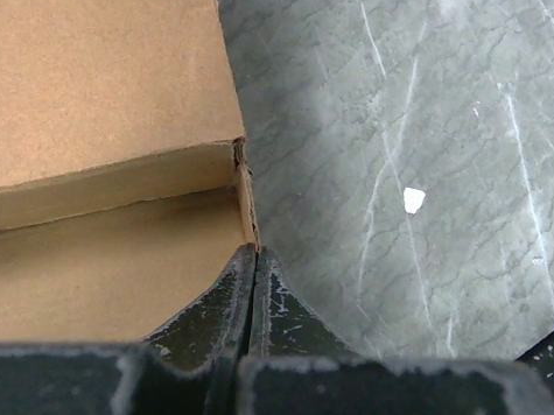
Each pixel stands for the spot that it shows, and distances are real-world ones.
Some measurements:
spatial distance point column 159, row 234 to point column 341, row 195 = 7 centimeters
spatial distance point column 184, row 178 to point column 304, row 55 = 7 centimeters
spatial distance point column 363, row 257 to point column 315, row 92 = 7 centimeters
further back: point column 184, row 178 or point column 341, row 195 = point column 341, row 195
